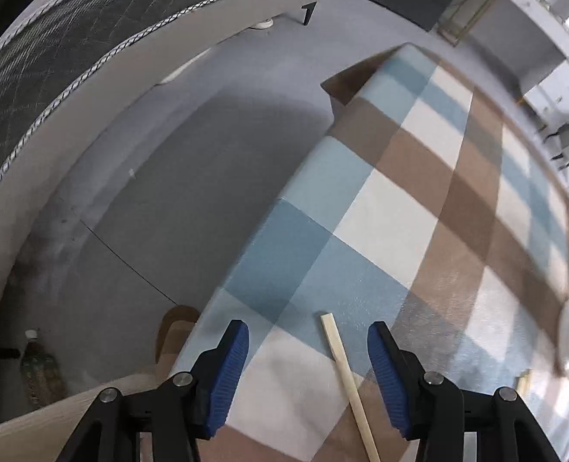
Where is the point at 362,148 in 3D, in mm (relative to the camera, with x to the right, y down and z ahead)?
(55, -60, 179)

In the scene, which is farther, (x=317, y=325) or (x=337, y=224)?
(x=337, y=224)

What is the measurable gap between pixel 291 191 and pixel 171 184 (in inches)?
17.30

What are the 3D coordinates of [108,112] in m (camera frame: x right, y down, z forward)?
(-0.333, -0.233, 0.387)

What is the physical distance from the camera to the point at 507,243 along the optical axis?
0.18m

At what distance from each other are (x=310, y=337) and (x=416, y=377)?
70mm

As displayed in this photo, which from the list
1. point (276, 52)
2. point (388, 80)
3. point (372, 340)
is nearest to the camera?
point (372, 340)

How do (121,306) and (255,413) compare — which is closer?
(255,413)

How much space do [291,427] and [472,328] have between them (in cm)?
14.3

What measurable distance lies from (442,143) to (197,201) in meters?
0.45

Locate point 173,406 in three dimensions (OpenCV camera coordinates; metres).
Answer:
(-0.032, 0.047, 0.058)

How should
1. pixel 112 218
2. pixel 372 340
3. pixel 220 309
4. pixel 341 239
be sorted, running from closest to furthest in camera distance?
pixel 372 340
pixel 220 309
pixel 341 239
pixel 112 218

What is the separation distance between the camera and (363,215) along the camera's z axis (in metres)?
0.16

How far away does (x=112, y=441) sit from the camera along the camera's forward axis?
4.1cm

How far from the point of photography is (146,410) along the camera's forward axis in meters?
0.06

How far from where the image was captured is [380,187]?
0.558 feet

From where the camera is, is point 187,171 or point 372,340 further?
point 187,171

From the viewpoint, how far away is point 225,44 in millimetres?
693

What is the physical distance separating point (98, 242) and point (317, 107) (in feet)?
2.01

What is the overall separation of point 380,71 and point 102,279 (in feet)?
1.84

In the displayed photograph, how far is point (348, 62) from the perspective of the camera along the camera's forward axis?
76.0 centimetres

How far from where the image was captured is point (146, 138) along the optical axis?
54.1cm

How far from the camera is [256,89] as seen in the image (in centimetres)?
63.8
